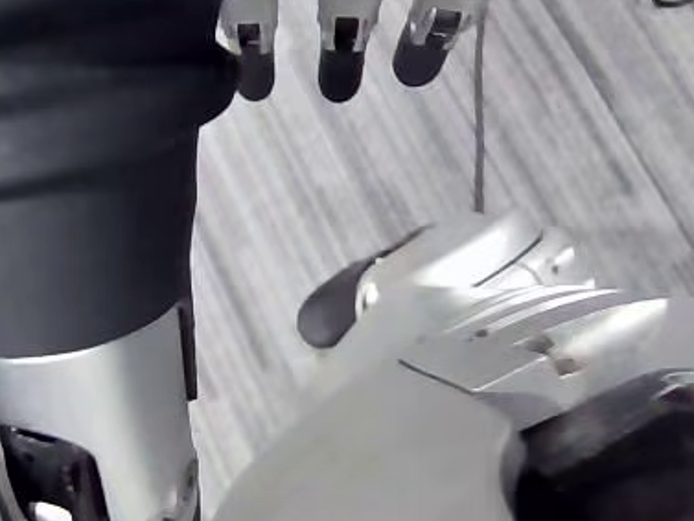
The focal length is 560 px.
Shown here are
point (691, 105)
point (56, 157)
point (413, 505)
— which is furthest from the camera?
point (691, 105)

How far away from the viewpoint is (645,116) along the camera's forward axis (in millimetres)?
601

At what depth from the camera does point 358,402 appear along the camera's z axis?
0.15 m

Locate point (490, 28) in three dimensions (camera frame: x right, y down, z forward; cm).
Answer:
(15.4, -25.3, 62.1)

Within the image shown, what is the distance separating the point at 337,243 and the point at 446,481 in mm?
518

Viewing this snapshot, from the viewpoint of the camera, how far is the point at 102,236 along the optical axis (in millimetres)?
52

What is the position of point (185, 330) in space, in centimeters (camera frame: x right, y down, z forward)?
(-2.0, 0.9, 6.7)

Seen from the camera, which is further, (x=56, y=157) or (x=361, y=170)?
(x=361, y=170)

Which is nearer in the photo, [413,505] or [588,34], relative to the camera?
[413,505]

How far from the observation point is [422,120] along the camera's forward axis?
0.62m

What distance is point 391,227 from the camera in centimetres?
62.2

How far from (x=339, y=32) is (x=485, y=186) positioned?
480 mm

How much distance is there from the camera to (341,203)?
628mm

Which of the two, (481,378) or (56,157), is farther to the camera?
(481,378)

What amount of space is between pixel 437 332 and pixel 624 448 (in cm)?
9.5

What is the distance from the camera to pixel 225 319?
62.9cm

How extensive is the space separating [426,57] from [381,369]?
0.300ft

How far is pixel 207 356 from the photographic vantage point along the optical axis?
2.062ft

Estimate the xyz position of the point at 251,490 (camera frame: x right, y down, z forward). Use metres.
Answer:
(-0.020, 0.049, 0.120)

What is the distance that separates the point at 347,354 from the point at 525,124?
0.45 meters

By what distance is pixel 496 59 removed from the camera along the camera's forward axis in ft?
2.04

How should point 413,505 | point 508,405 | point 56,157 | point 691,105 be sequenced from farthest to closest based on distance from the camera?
point 691,105 → point 508,405 → point 413,505 → point 56,157
